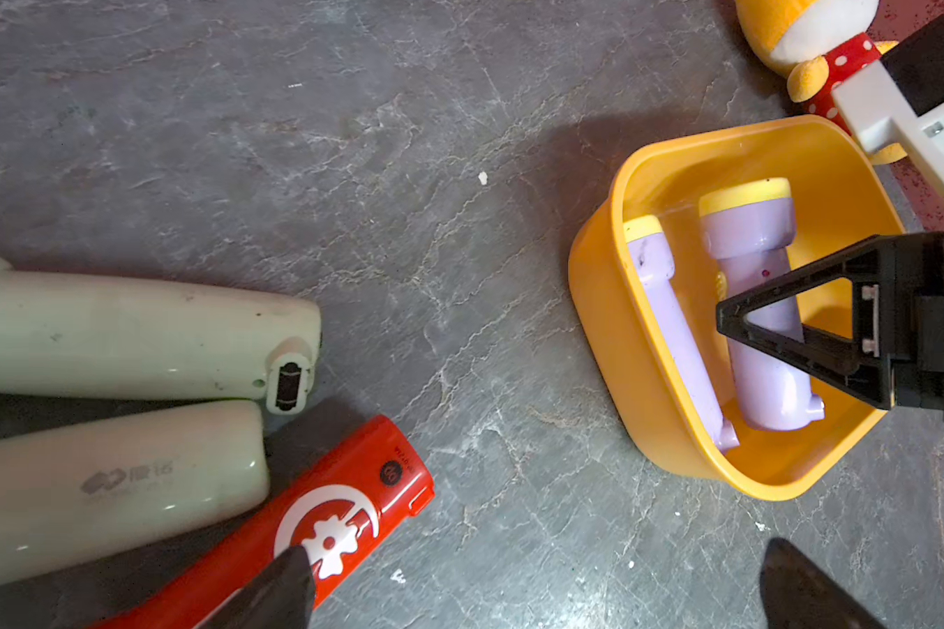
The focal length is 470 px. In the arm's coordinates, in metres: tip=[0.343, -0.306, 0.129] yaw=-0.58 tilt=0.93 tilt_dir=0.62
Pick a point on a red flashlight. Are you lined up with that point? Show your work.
Red flashlight: at (343, 521)
Spot straight below the gripper: (411, 532)
Gap right in the picture ≈ -0.030 m
Gap up in the picture ≈ 0.006 m
Picture right, in the arm's axes = (cos(yaw), sin(yaw)) = (cos(-0.58), sin(-0.58)) = (0.836, -0.548)
Picture up, in the arm's axes = (-sin(yaw), cos(yaw)) = (0.548, 0.836)
Move = gap right · picture right + gap up · picture up = -0.030 · (0.836, -0.548) + 0.006 · (0.548, 0.836) = (-0.022, 0.021) m
Goal = tip + move = (0.343, -0.306) + (-0.022, 0.021) = (0.321, -0.285) m
Length of the move = √((-0.022)² + 0.021²) = 0.030 m
Lined up (within 0.02 m)? 0.030 ≥ 0.02, so no
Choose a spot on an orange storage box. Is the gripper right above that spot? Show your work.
Orange storage box: at (626, 355)
Spot straight below the gripper: (411, 532)
Gap right in the picture ≈ 0.085 m
Gap up in the picture ≈ 0.070 m
Picture right, in the arm's axes = (cos(yaw), sin(yaw)) = (cos(-0.58), sin(-0.58)) = (0.836, -0.548)
Picture up, in the arm's axes = (-sin(yaw), cos(yaw)) = (0.548, 0.836)
Move = gap right · picture right + gap up · picture up = 0.085 · (0.836, -0.548) + 0.070 · (0.548, 0.836) = (0.109, 0.012) m
Goal = tip + move = (0.343, -0.306) + (0.109, 0.012) = (0.452, -0.294) m
Length of the move = √(0.109² + 0.012²) = 0.110 m
Lined up (within 0.02 m)? 0.110 ≥ 0.02, so no
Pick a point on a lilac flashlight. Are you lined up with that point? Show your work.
Lilac flashlight: at (770, 381)
Spot straight below the gripper: (411, 532)
Gap right in the picture ≈ 0.166 m
Gap up in the picture ≈ 0.064 m
Picture right, in the arm's axes = (cos(yaw), sin(yaw)) = (cos(-0.58), sin(-0.58)) = (0.836, -0.548)
Picture up, in the arm's axes = (-sin(yaw), cos(yaw)) = (0.548, 0.836)
Move = gap right · picture right + gap up · picture up = 0.166 · (0.836, -0.548) + 0.064 · (0.548, 0.836) = (0.174, -0.037) m
Goal = tip + move = (0.343, -0.306) + (0.174, -0.037) = (0.517, -0.343) m
Length of the move = √(0.174² + (-0.037)²) = 0.178 m
Lined up (within 0.02 m)? 0.178 ≥ 0.02, so no
